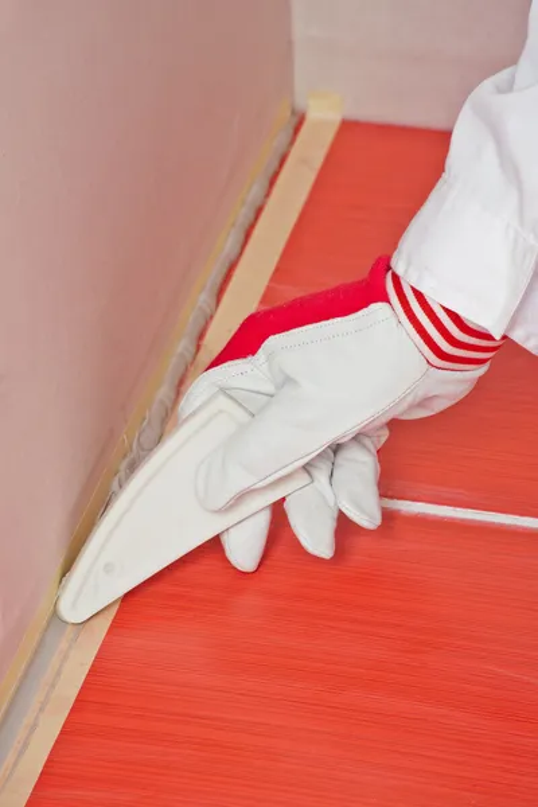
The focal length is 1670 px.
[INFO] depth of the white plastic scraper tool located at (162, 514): 109 cm
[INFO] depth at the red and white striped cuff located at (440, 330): 99 cm
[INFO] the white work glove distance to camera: 103 cm
